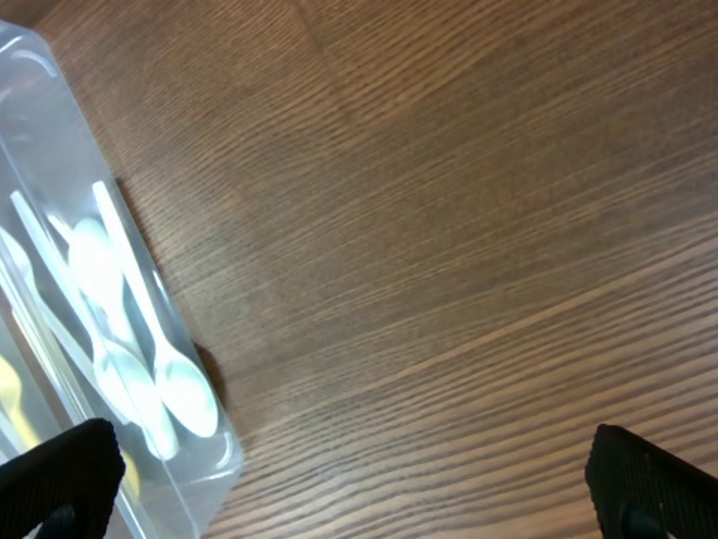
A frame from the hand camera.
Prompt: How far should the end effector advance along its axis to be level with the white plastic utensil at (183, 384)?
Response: 17.1 cm.

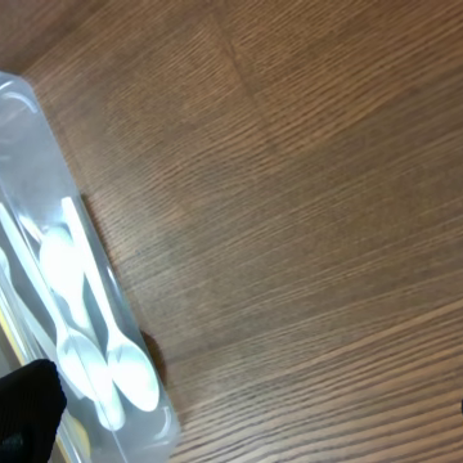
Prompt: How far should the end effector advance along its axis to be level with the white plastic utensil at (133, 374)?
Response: 16.3 cm.

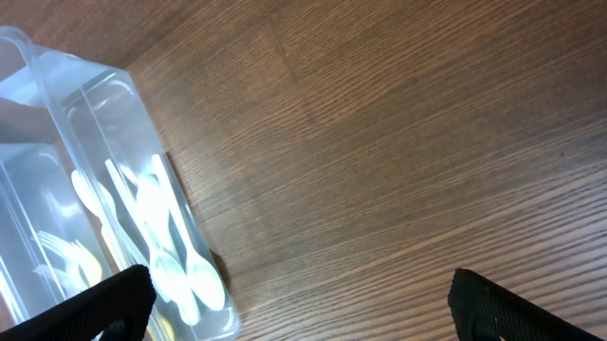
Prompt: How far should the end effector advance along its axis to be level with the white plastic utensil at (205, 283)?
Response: 16.2 cm.

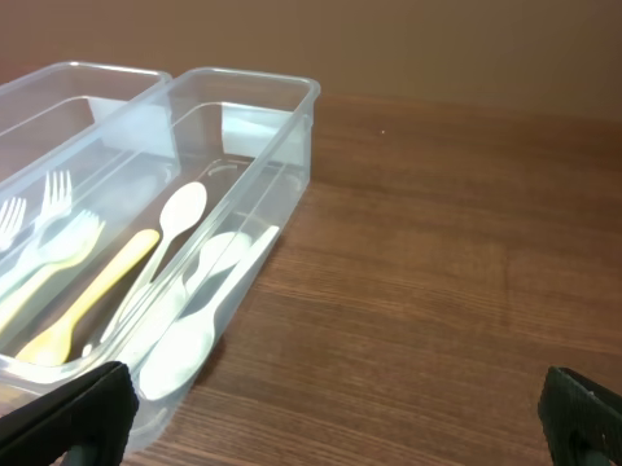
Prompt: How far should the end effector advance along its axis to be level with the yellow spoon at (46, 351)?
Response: 13.6 cm.

